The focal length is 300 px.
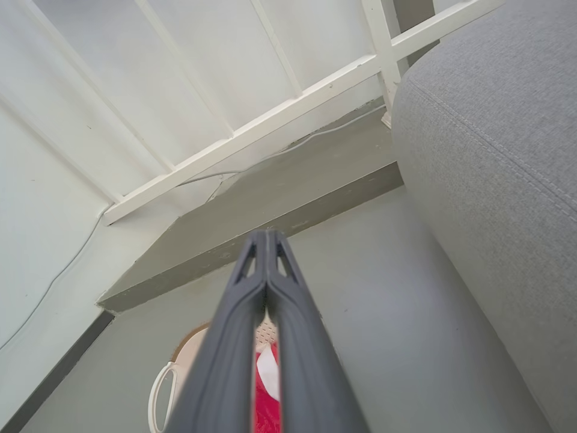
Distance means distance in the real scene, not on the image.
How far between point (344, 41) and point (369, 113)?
0.229 m

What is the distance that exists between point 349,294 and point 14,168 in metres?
0.826

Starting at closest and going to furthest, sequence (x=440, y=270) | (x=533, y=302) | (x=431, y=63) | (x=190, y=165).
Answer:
1. (x=533, y=302)
2. (x=431, y=63)
3. (x=440, y=270)
4. (x=190, y=165)

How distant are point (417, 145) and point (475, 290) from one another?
18.0 centimetres

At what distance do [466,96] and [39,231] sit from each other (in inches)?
36.24

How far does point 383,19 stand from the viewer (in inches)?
24.22

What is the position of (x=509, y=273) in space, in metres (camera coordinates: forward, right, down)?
(0.248, 0.176, 0.046)

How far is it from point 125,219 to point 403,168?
778mm

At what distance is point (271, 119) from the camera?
2.293 ft

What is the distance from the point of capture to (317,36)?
33.24 inches

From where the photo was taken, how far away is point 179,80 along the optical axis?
831 mm

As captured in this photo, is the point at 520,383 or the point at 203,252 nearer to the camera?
the point at 520,383

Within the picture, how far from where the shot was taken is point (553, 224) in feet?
0.664

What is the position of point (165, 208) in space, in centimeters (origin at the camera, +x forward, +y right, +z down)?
(93.8, -40.6, -2.5)

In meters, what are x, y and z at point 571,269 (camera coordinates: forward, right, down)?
(0.190, 0.173, 0.032)

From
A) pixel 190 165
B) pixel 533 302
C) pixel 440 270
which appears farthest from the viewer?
pixel 190 165

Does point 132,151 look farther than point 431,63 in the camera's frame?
Yes

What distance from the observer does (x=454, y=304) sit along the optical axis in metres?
0.475

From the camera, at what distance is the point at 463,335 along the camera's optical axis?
440 millimetres

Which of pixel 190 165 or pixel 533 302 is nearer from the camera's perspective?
pixel 533 302

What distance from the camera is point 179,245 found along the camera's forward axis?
2.750ft

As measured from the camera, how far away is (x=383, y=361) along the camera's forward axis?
463 mm

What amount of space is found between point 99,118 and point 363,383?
0.886 meters
